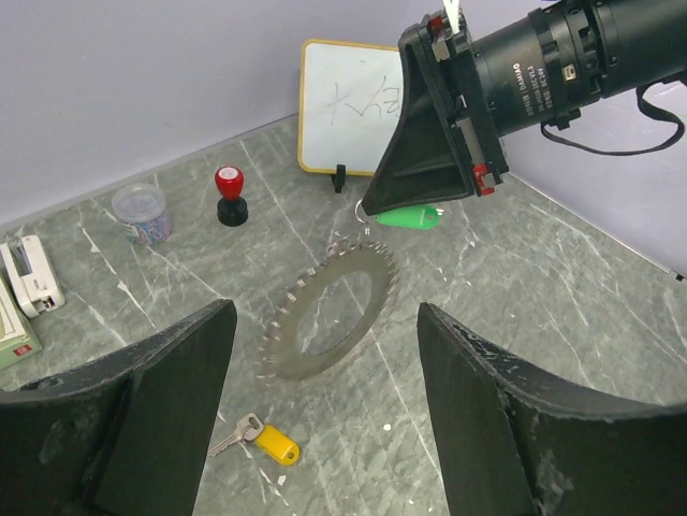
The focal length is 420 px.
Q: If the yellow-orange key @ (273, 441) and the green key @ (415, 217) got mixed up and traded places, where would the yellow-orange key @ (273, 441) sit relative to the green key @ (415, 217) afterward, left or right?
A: Right.
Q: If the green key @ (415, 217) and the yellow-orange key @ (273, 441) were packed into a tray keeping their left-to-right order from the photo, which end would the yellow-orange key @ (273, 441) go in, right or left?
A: Left.
